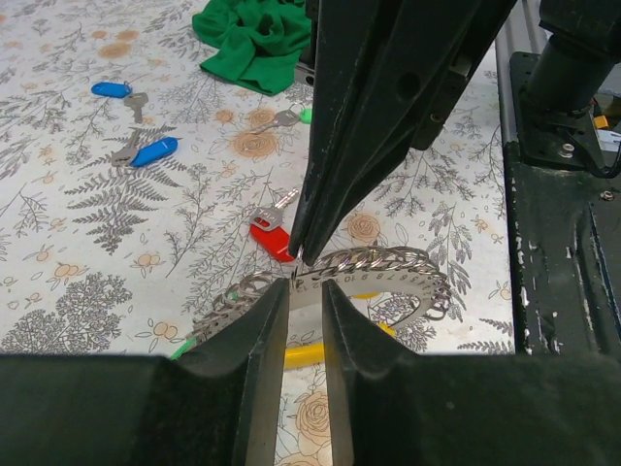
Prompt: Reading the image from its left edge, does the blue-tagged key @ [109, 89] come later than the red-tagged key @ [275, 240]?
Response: No

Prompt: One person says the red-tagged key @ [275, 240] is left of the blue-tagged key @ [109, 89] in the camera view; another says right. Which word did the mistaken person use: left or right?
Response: Left

